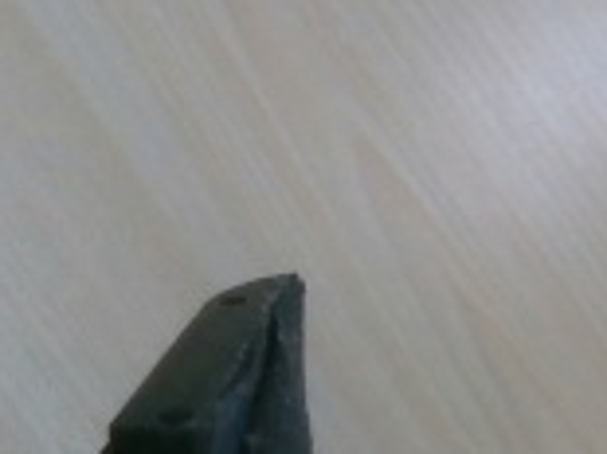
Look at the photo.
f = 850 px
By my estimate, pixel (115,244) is 196 mm from the camera.
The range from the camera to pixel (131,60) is 219 mm.
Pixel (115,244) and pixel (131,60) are 50 mm apart.
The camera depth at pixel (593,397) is 246 mm.
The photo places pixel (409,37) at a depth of 274 mm.
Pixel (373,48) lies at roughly 264 mm from the camera.
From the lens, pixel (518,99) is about 289 mm away.
